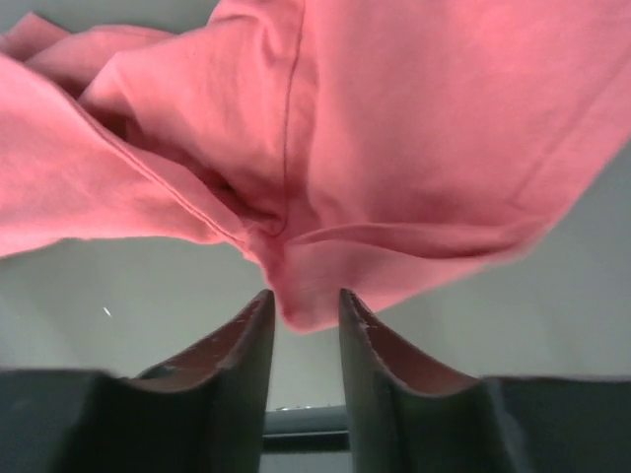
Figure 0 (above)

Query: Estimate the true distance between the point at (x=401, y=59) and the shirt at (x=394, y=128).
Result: 2.6 centimeters
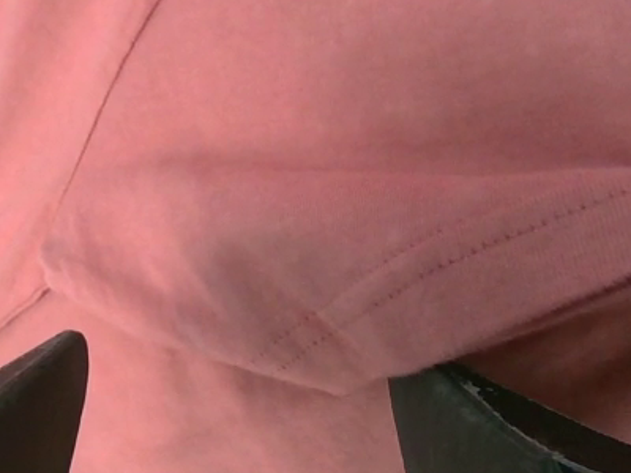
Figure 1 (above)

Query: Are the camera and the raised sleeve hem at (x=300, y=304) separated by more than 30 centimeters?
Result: No
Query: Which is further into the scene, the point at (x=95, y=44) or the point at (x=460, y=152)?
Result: The point at (x=95, y=44)
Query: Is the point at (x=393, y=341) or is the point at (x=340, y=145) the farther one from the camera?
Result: The point at (x=340, y=145)
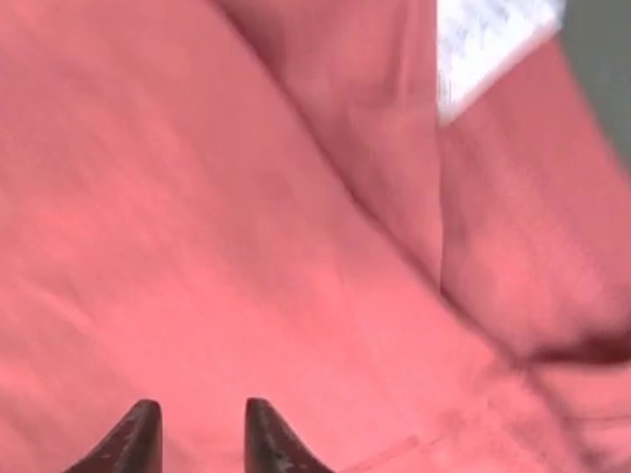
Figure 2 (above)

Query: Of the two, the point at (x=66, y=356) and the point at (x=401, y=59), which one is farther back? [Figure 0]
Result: The point at (x=66, y=356)
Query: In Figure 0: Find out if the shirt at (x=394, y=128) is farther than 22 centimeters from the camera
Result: No
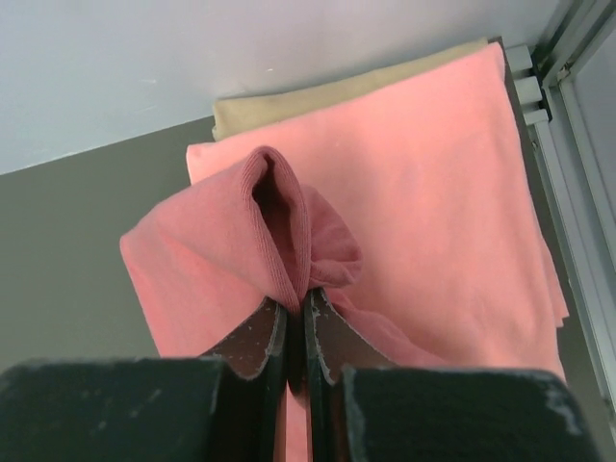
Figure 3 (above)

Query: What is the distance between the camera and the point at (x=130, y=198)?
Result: 36.4 centimeters
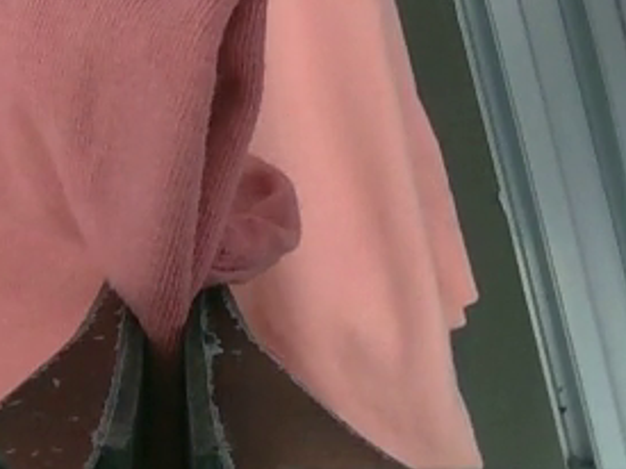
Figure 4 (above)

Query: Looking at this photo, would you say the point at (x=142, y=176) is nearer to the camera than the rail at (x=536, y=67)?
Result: Yes
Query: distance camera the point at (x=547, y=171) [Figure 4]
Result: 28.4 centimeters
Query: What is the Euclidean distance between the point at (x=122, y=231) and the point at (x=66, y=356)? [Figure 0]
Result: 27.1 centimeters
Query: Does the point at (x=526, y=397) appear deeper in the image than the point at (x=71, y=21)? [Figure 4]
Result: Yes
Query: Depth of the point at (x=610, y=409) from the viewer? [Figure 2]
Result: 19.0 centimeters
